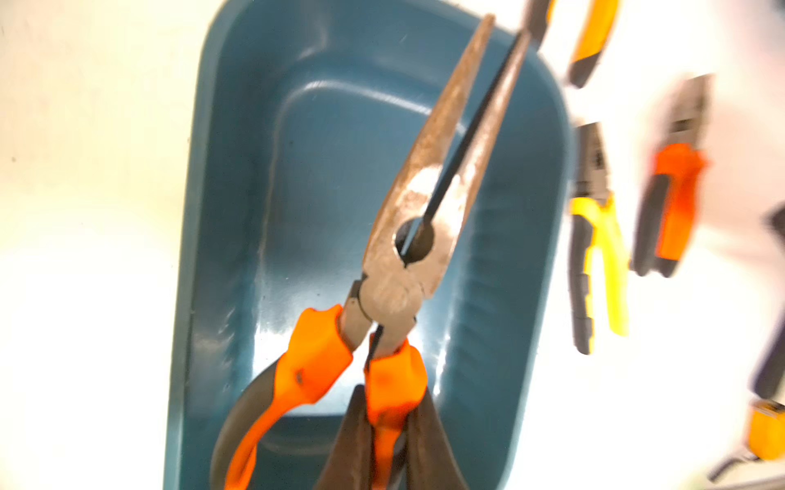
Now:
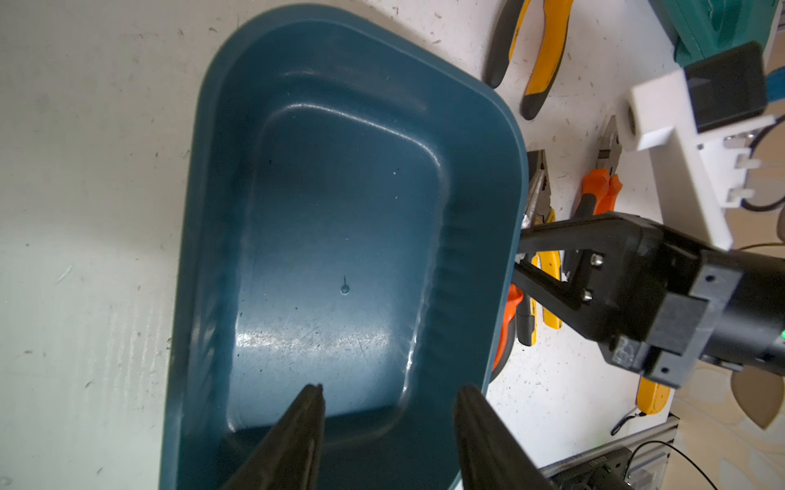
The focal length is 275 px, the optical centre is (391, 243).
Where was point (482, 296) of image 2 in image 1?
[522, 285]
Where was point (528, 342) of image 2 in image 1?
[585, 350]
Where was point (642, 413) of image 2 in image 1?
[756, 458]
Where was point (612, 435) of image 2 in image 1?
[712, 482]
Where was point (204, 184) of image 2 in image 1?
[206, 144]
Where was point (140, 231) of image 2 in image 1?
[172, 212]
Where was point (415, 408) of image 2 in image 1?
[448, 413]
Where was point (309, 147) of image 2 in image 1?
[330, 127]
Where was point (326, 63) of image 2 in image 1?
[339, 30]
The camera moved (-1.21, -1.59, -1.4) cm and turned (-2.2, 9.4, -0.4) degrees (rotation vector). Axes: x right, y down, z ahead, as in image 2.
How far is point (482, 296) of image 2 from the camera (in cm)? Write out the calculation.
In image 1: (522, 285)
Lens distortion: small
Without the rotation = (522, 285) rotated by (2.2, -9.4, 0.4) degrees = (469, 273)
Shift in y = 273 − 296 = -23 px
Pixels from centre = 273 − 243 = 30 px
Depth = (focal length × move down − pixels from centre × move ahead) ÷ shift = (275 × (-1.59) − 30 × (-1.4)) ÷ (-23) = (-437.25 − (-42)) ÷ (-23) = -395.25 ÷ (-23) = 17.2 cm
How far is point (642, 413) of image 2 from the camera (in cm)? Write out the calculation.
In image 1: (756, 458)
Lens distortion: small, but non-square pixels can throw off triangulation
Depth by eye ≈ 44.2 cm
